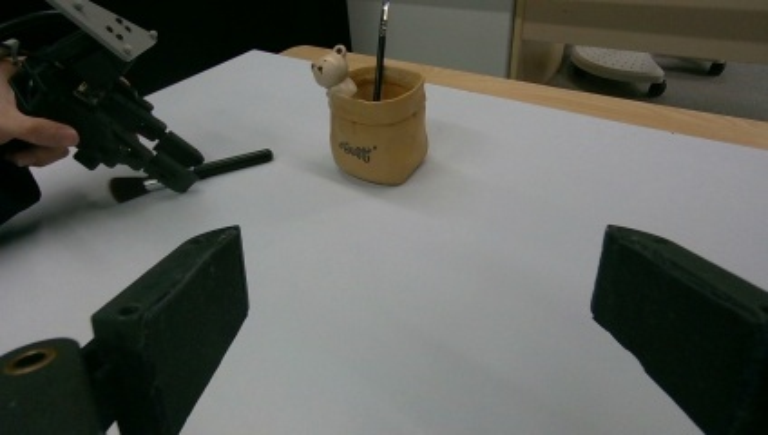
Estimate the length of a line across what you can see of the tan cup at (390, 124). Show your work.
True size ~ 7.7 cm
Edges: (330, 128), (424, 123)
Apparent size = sqrt((424 - 330)**2 + (128 - 123)**2) = 94 px
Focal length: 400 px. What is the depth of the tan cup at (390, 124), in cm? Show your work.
Distance = focal length * true size / apparent size = 400 * 7.7 / 94 = 32.8 cm
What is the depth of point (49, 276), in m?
0.292
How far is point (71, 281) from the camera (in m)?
0.286
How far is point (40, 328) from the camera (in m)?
0.256
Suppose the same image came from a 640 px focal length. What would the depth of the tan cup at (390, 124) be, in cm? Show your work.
Distance = focal length * true size / apparent size = 640 * 7.7 / 94 = 52.4 cm
